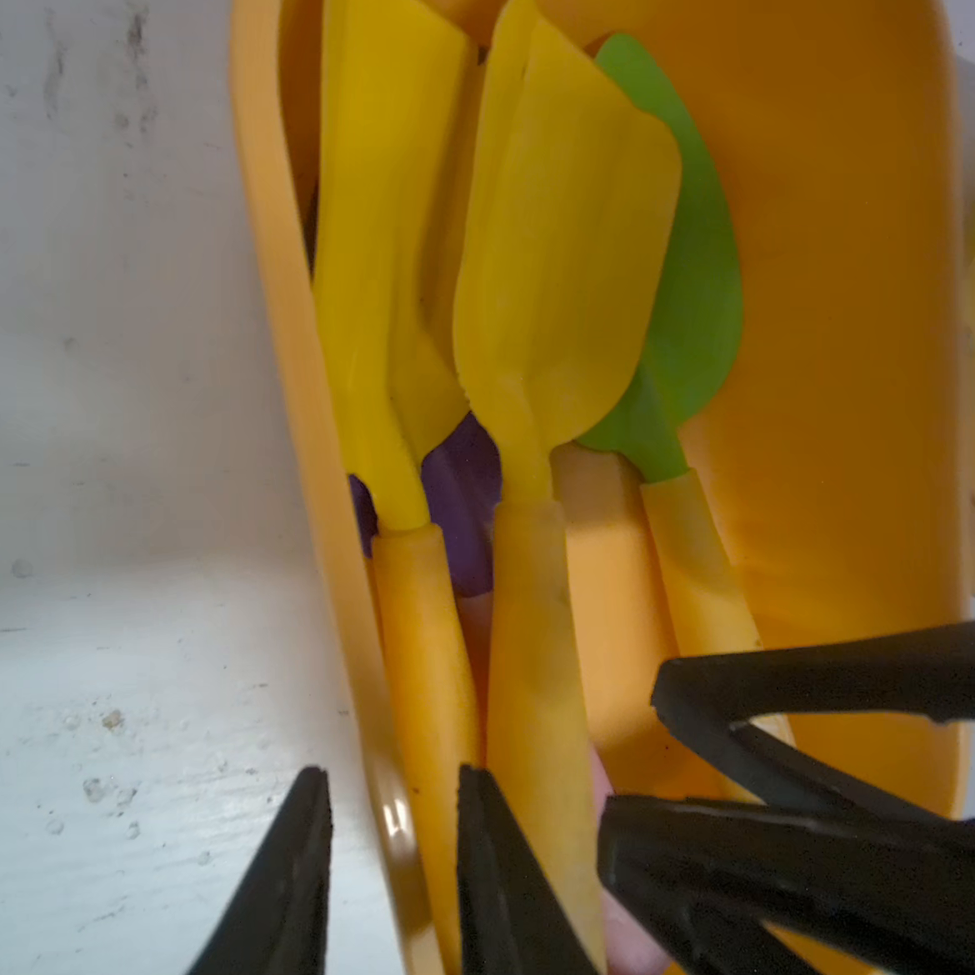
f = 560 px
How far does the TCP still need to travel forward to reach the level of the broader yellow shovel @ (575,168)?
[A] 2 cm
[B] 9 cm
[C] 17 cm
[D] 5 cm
[B] 9 cm
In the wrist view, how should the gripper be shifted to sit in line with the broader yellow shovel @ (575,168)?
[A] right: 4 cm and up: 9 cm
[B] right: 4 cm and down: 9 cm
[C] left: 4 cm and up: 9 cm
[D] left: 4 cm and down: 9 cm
[A] right: 4 cm and up: 9 cm
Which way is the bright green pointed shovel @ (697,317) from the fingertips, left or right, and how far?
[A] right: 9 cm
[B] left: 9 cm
[A] right: 9 cm
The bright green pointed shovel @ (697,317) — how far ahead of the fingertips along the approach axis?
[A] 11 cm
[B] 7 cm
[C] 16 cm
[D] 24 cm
[A] 11 cm
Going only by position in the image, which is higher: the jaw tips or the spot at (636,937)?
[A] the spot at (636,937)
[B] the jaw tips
[B] the jaw tips
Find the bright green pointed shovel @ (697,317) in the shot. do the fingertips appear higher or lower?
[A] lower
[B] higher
[A] lower
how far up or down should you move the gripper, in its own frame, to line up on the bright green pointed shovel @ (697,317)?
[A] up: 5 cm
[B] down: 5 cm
[A] up: 5 cm
